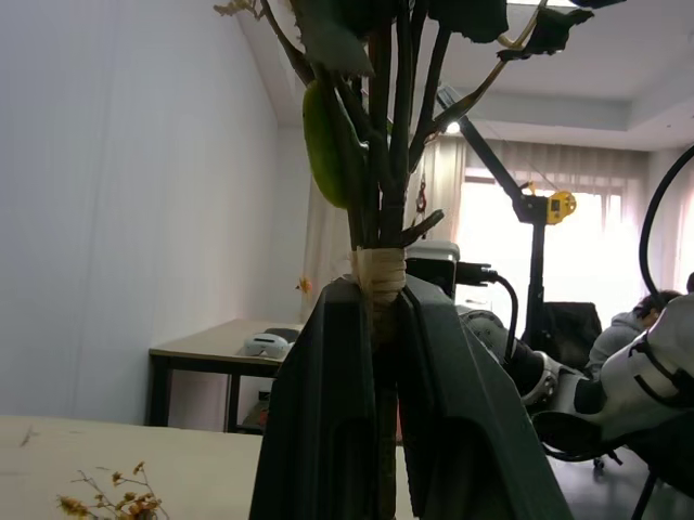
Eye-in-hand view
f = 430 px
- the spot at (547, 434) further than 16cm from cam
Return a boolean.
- True
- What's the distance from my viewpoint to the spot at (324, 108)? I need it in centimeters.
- It's roughly 8.6cm from the lens.
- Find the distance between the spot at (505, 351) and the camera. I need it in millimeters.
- Depth: 390mm.
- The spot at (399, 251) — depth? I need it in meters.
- I'd estimate 0.085m.
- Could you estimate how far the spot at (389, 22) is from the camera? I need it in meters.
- Around 0.082m.
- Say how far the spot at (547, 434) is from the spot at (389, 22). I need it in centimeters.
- I'd say 41.2cm.
